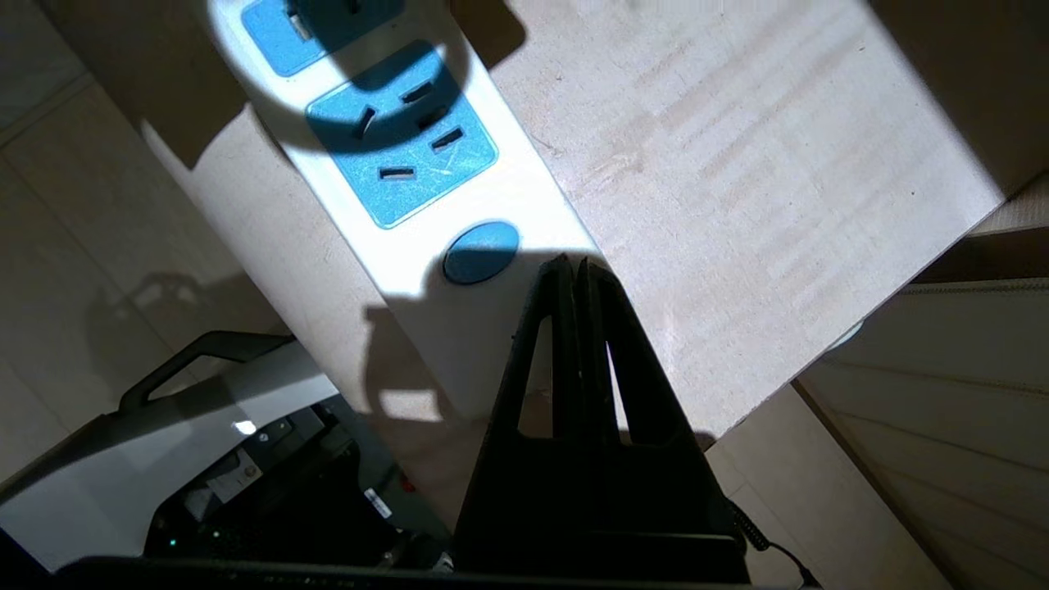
Lengthwise, the round blue button at x=482, y=251 comes in at around 2.1 centimeters.
The round blue button at x=482, y=251 measures 1.3 centimeters across.
In camera coordinates, the round blue button at x=482, y=251 has a depth of 13.2 centimeters.
